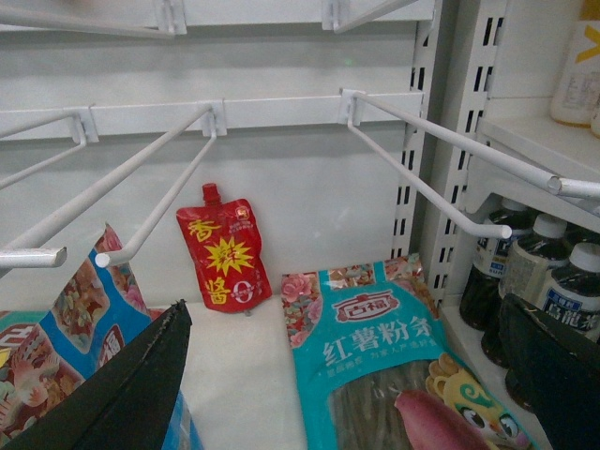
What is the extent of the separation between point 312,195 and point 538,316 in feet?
1.32

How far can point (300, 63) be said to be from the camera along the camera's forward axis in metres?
0.39

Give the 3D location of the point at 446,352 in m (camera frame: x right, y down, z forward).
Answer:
(0.143, 0.122, 0.391)

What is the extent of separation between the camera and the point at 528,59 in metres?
0.42

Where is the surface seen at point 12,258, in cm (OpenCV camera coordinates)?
(-8.5, 0.7, 10.8)

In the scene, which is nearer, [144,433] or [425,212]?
[144,433]

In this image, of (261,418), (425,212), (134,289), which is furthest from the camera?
(425,212)

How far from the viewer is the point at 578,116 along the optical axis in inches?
15.40

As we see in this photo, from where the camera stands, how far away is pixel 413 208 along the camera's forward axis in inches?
21.02

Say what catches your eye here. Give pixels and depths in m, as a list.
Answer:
- red spouted sauce pouch (223, 251): 0.483 m
- teal sweet-potato noodle packet (384, 367): 0.374 m

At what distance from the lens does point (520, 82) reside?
0.43 m

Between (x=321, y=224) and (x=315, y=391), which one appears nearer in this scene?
(x=315, y=391)

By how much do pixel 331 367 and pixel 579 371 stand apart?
0.34 m

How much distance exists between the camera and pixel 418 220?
0.56 metres

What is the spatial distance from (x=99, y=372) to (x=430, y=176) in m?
0.51

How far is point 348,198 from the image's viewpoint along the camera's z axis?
490mm

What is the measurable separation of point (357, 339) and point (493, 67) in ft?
1.12

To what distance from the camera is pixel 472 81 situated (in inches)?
16.98
